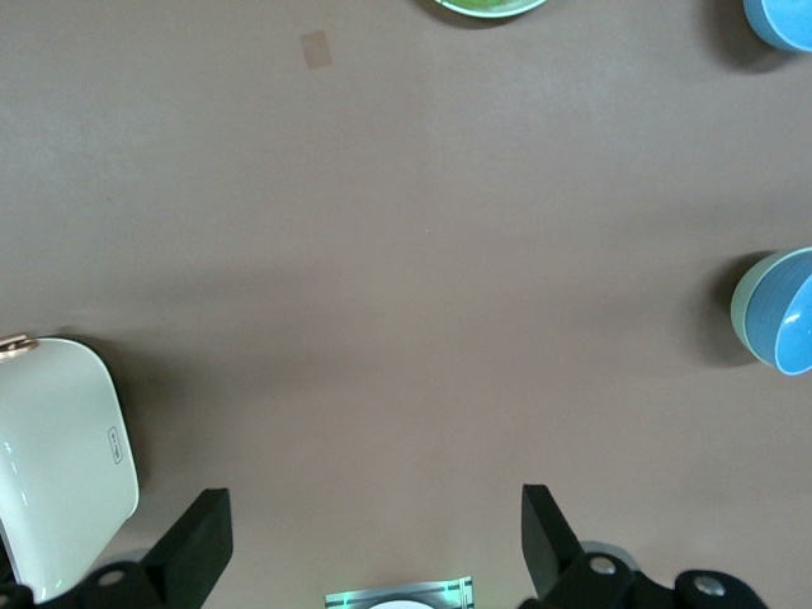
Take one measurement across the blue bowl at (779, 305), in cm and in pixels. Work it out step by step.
Actual size: about 10.7 cm
Opposite edges: (777, 261), (777, 368)
Size in pixels = 368 - 261 = 107 px
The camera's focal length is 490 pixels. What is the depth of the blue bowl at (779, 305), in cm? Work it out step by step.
Depth = focal length * actual size / size in pixels = 490 * 10.7 / 107 = 49.0 cm
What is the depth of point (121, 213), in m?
0.49
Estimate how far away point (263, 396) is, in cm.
55.5
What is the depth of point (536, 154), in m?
0.50
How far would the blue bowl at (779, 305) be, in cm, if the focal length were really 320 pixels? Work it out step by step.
Depth = focal length * actual size / size in pixels = 320 * 10.7 / 107 = 32.0 cm
